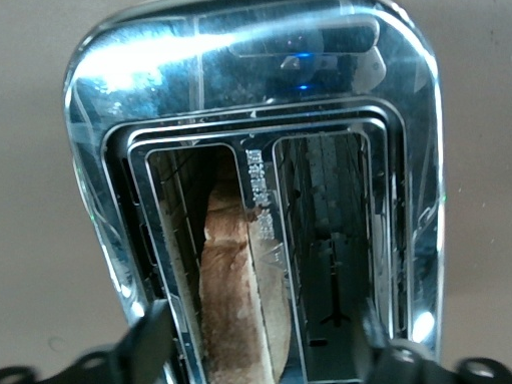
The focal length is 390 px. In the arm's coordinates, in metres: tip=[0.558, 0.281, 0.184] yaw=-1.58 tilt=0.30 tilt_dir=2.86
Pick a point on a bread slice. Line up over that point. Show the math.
Bread slice: at (238, 307)
Spot straight below the gripper: (262, 313)
Offset right in the picture ≈ -0.006 m
Offset up in the picture ≈ 0.016 m
Picture right, in the arm's axes = (cos(yaw), sin(yaw)) = (cos(-1.58), sin(-1.58)) = (-0.009, -1.000)
Picture up, in the arm's axes = (-sin(yaw), cos(yaw)) = (1.000, -0.009)
Move = offset right · picture right + offset up · picture up = -0.006 · (-0.009, -1.000) + 0.016 · (1.000, -0.009) = (0.016, 0.006) m
Target = tip + move = (0.558, 0.281) + (0.016, 0.006) = (0.574, 0.287) m
Distance to move = √(0.016² + 0.006²) = 0.017 m
Already lined up (within 0.02 m)? 0.017 < 0.02, so yes
